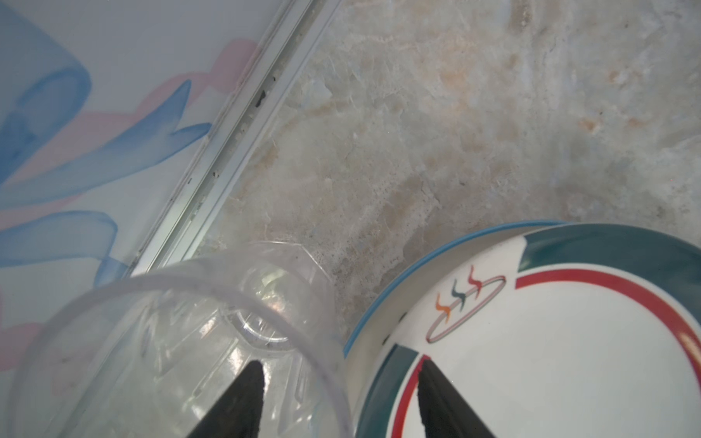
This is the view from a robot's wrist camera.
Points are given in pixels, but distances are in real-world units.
Going straight from the spot at pixel (412,97) to the spot at pixel (350,23) covers 52 mm.
The camera depth at the spot at pixel (437,429) is 77 mm.
The depth of the spot at pixel (350,23) exceeds that of the spot at pixel (89,44) by 51 mm.
The depth of the spot at pixel (589,62) is 151 mm.
The picture puts the spot at pixel (198,108) at a depth of 168 mm.
Checking the spot at pixel (412,97) against the spot at pixel (464,289), the one with less depth is the spot at pixel (464,289).
